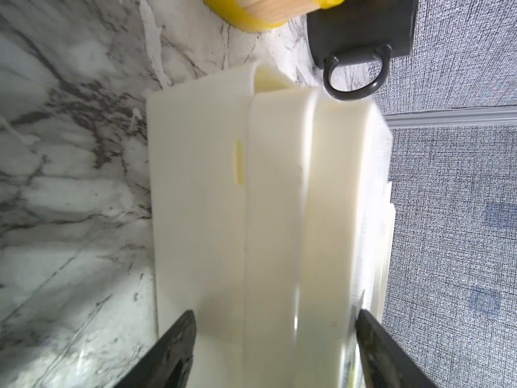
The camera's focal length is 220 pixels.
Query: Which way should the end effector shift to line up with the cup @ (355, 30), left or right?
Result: right
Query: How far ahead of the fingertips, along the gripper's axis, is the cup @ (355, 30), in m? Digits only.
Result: 0.19
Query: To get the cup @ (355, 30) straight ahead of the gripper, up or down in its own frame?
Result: up
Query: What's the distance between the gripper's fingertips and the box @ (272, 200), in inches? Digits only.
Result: 2
